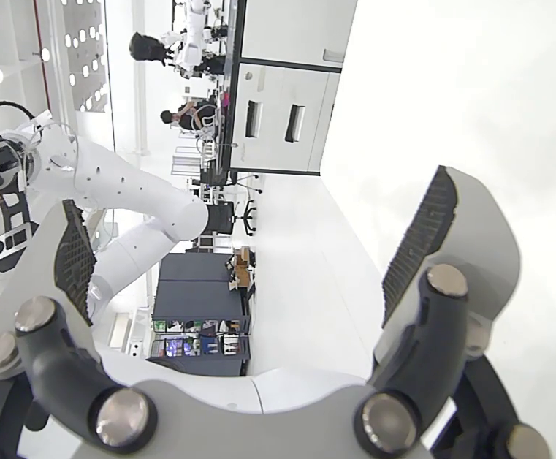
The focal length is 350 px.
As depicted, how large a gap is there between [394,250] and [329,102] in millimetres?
653

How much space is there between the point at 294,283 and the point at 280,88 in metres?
2.485

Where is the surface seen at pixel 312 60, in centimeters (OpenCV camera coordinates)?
(9.8, -49.1, 95.3)

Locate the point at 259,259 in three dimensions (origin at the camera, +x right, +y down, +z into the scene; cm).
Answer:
(-27.3, 36.7, 482.8)

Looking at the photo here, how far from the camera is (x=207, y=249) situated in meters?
5.487

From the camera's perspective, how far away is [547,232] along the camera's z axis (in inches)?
12.20

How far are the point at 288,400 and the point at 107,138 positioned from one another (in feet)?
25.420

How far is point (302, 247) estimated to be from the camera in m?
3.115

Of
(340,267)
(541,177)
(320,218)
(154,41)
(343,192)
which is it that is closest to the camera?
(541,177)

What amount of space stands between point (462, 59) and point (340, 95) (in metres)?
0.371

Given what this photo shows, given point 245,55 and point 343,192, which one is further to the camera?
point 245,55

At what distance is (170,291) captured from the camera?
4630 mm

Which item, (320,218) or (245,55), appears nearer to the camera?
(245,55)

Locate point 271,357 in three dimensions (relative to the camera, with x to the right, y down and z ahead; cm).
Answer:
(-8.2, 132.4, 391.5)

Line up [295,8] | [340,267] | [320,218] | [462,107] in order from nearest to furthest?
[462,107], [295,8], [340,267], [320,218]

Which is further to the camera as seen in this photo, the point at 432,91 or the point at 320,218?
the point at 320,218

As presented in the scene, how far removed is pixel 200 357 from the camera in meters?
4.819

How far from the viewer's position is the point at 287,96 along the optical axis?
3.301ft

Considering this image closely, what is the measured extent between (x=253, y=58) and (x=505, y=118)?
0.739 m

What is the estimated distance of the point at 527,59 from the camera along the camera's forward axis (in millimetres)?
313

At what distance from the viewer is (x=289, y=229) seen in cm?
353.2

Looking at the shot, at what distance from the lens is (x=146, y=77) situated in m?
6.360

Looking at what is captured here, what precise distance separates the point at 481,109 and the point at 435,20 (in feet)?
0.544
